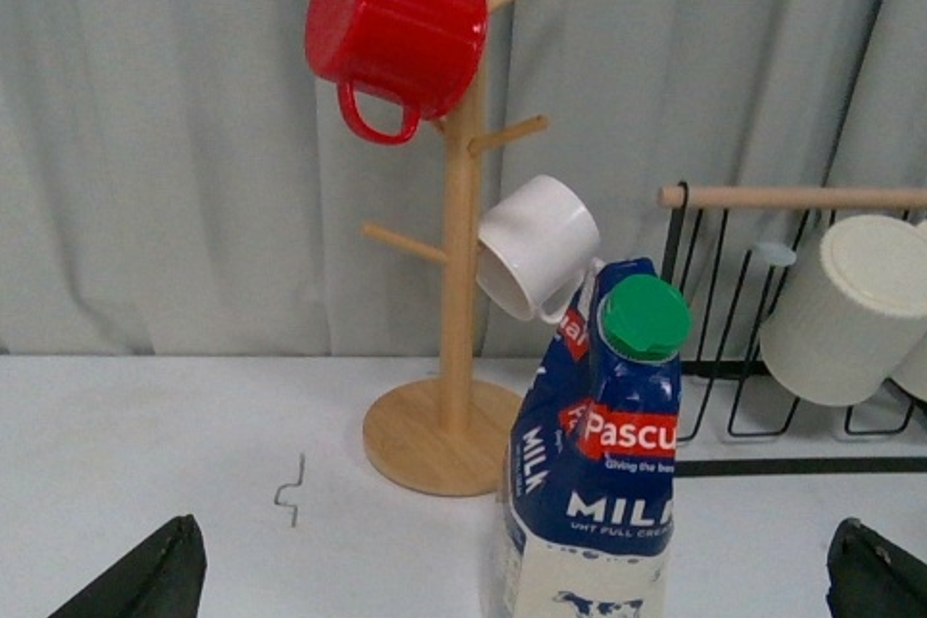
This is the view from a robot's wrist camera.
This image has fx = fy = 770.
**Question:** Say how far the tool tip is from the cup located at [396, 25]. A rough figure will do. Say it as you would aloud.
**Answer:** Twelve inches.

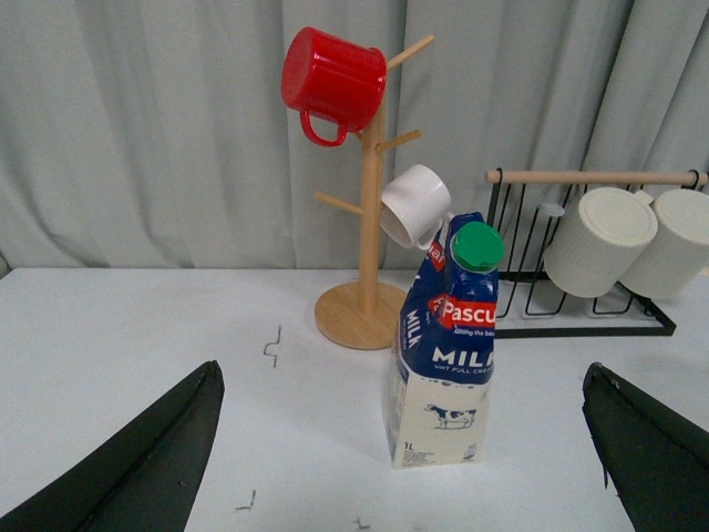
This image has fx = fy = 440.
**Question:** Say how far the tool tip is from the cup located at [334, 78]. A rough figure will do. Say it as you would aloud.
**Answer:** Twelve inches.

